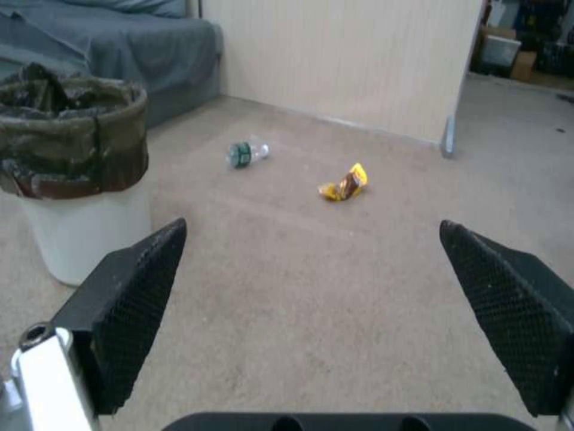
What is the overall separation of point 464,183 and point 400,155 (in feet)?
0.877

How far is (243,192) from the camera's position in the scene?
2.983 ft

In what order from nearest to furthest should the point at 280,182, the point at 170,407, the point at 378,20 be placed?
the point at 170,407
the point at 280,182
the point at 378,20

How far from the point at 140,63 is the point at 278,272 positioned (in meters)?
0.863

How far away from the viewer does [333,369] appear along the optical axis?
0.494 metres

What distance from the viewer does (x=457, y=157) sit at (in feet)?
4.435

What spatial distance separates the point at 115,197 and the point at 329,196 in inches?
24.24

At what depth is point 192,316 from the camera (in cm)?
54.8

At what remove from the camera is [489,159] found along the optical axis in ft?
4.520

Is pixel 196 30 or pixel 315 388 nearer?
pixel 315 388

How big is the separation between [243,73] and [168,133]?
667mm

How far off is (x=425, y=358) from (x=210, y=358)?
378 millimetres

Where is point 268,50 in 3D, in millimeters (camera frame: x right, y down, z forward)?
(-102, -680, 1621)

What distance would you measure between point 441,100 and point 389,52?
1.002 ft

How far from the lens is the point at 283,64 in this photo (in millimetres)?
1623

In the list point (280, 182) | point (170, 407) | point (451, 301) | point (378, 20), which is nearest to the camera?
point (170, 407)

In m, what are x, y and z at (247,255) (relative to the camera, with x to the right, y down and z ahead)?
(-0.092, 0.072, 0.694)

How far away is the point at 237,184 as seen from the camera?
94.2cm

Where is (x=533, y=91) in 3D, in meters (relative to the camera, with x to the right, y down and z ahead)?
(2.708, -1.012, 3.206)

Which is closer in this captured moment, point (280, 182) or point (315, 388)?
point (315, 388)

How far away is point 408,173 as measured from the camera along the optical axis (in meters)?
1.151

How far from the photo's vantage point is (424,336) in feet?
1.846

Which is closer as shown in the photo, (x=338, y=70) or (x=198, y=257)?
(x=198, y=257)
